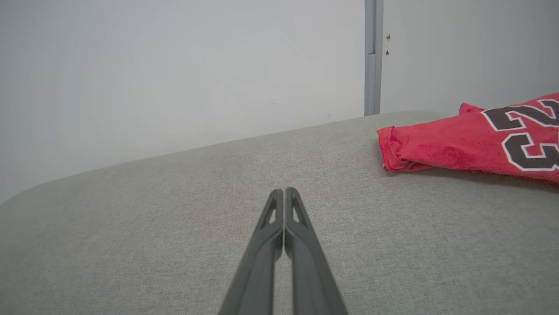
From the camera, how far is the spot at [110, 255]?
24.6 centimetres
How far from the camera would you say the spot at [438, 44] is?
58.6 centimetres
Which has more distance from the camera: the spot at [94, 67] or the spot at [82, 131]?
The spot at [82, 131]
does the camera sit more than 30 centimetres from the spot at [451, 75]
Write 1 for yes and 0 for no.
1
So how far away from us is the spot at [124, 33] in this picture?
50.1 centimetres
